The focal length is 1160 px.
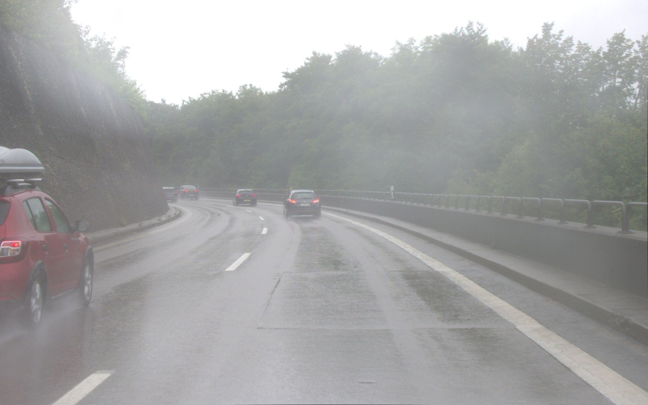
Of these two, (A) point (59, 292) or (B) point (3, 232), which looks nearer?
(B) point (3, 232)

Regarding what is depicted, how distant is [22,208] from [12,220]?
0.49 feet

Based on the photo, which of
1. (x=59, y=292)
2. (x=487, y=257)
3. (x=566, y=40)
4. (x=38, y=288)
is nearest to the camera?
(x=38, y=288)

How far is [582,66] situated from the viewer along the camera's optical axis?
4329 cm

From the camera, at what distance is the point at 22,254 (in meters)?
10.7

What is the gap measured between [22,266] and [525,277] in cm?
922

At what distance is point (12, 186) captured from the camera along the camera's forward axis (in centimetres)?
1059

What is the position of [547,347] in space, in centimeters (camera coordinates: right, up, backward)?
(216, -142, -1106)

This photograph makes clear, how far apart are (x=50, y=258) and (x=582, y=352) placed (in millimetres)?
5510

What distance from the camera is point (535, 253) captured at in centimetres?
2142

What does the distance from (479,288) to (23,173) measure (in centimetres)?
832

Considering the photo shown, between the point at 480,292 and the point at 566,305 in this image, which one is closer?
the point at 566,305

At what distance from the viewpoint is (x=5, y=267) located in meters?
10.7

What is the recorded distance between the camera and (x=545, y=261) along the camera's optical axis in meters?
20.5

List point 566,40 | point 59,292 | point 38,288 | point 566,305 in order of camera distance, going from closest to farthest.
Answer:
1. point 38,288
2. point 59,292
3. point 566,305
4. point 566,40

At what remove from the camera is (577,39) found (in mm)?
43452

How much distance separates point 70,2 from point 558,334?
37361 millimetres

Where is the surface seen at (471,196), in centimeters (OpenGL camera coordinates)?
(789, 12, -6079)

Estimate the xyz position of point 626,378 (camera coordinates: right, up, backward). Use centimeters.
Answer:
(242, -142, -918)

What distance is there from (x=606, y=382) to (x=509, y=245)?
50.9 feet

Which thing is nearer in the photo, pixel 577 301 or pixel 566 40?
pixel 577 301

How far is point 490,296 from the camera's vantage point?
51.8ft

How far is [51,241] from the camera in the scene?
41.5 ft
